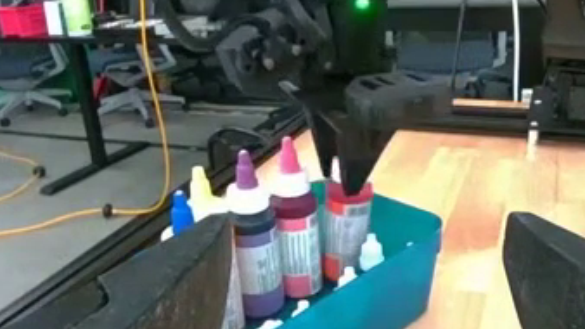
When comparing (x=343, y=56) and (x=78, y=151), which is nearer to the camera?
(x=343, y=56)

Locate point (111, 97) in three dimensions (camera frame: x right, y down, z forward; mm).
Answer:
(-1261, -470, 3977)

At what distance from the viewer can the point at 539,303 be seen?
0.091m

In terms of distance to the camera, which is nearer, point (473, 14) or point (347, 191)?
point (347, 191)

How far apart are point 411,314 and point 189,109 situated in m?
3.764

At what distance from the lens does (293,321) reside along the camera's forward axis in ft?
0.984

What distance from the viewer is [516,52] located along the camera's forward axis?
95.5 cm

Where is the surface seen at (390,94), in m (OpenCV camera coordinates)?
(0.054, -0.039, 0.307)

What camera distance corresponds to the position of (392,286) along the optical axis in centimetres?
35.3

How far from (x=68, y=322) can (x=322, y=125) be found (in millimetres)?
333

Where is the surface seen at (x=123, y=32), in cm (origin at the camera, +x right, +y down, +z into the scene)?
(-76.7, -60.6, 257.4)

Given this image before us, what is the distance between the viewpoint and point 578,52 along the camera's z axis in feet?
2.055

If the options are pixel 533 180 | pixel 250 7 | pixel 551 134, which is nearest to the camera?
pixel 250 7

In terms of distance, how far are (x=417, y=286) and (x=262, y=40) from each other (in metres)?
0.191

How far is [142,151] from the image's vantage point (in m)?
3.436

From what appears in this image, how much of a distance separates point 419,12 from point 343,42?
79.1cm

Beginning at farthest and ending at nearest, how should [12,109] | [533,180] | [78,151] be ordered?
[12,109] → [78,151] → [533,180]

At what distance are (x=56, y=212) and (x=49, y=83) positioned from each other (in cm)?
215.0

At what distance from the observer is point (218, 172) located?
0.671 m

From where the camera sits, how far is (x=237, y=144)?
707 mm

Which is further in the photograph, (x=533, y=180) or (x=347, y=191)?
(x=533, y=180)

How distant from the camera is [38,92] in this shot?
4.491 metres

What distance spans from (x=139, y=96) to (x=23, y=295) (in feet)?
6.738
